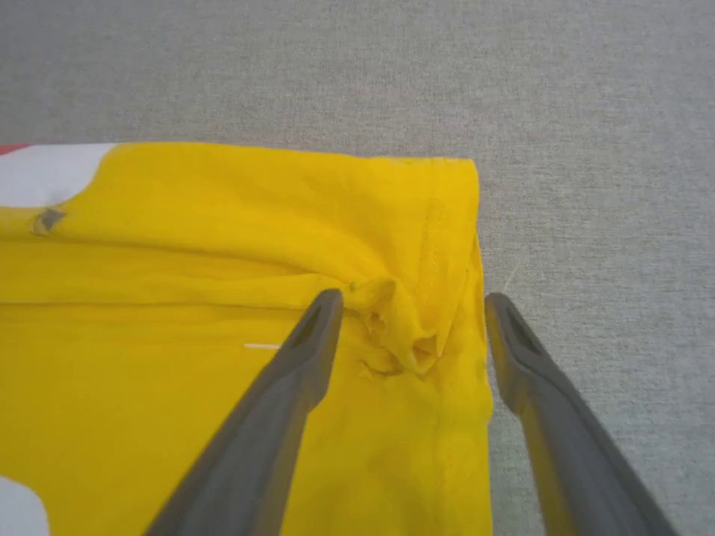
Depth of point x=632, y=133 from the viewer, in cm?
about 14.5 centimetres

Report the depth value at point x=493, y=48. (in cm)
about 16.7 centimetres

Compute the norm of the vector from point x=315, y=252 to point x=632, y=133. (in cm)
about 14.5 centimetres

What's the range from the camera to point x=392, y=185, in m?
about 0.130 metres

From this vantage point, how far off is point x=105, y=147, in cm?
about 15.3 centimetres

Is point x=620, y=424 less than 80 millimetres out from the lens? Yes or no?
no

